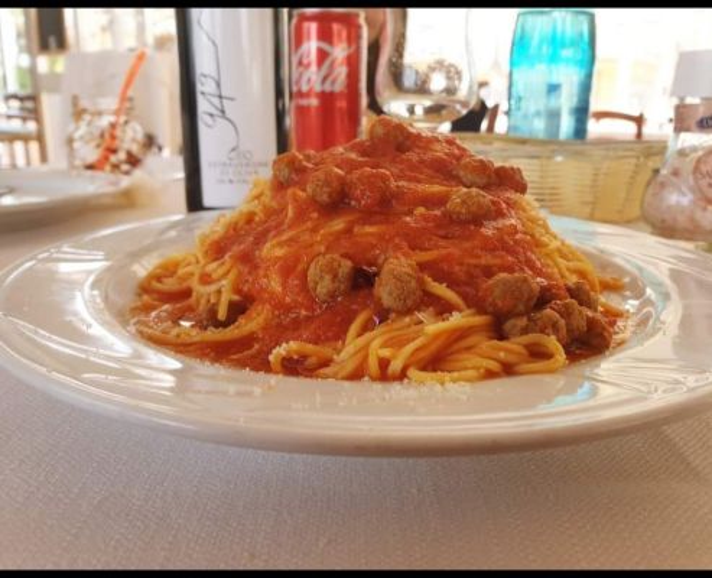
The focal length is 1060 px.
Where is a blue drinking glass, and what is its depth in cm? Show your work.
Location: (552, 72)
Endpoints: (545, 137), (558, 9)
Size in the image = √((558 - 545)² + (137 - 9)²) = 129 px
Real size ≈ 11.8 cm
Distance = focal length · real size / size in the image = 1060 · 11.8 / 129 = 97.0 cm
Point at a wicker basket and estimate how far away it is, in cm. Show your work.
Location: (578, 172)
Endpoints: (454, 135), (646, 185)
Size in the image = √((646 - 454)² + (185 - 135)²) = 198 px
Real size ≈ 15.4 cm
Distance = focal length · real size / size in the image = 1060 · 15.4 / 198 = 82.4 cm
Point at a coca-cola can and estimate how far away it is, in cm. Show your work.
Location: (327, 77)
Endpoints: (322, 149), (331, 9)
Size in the image = √((331 - 322)² + (149 - 9)²) = 140 px
Real size ≈ 11.0 cm
Distance = focal length · real size / size in the image = 1060 · 11.0 / 140 = 83.3 cm
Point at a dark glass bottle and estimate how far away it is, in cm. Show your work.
Location: (231, 100)
Endpoints: (223, 207), (239, 9)
Size in the image = √((239 - 223)² + (207 - 9)²) = 199 px
Real size ≈ 15.1 cm
Distance = focal length · real size / size in the image = 1060 · 15.1 / 199 = 80.4 cm
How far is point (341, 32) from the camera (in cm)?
81.6
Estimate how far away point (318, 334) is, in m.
0.570
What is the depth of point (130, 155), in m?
1.055
